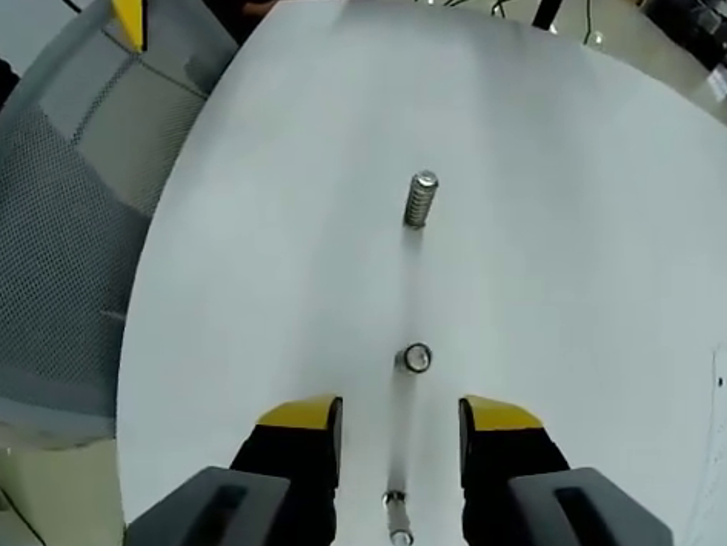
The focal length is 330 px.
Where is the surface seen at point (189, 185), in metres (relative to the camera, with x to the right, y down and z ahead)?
(-0.153, -0.074, 0.247)

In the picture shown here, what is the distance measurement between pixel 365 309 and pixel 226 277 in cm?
10.3

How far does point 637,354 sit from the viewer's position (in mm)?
194

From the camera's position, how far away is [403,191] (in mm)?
239

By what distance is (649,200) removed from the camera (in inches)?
9.30

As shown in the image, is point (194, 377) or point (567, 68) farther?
point (567, 68)

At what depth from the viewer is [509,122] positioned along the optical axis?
0.261 m

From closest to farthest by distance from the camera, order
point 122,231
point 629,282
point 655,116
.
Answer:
point 629,282
point 122,231
point 655,116

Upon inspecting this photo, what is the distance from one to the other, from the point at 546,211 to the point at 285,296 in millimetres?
213

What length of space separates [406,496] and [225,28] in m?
0.502

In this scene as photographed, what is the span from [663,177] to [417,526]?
0.428 m

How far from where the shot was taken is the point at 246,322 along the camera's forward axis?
0.213m

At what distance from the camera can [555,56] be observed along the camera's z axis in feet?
0.989

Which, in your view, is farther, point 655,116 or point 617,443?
point 655,116

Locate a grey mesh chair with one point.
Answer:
[59,222]

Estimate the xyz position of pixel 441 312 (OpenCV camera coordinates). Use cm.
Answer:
(5.2, 2.7, 21.2)

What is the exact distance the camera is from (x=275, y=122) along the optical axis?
0.264 m

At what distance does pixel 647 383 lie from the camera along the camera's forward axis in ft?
0.608
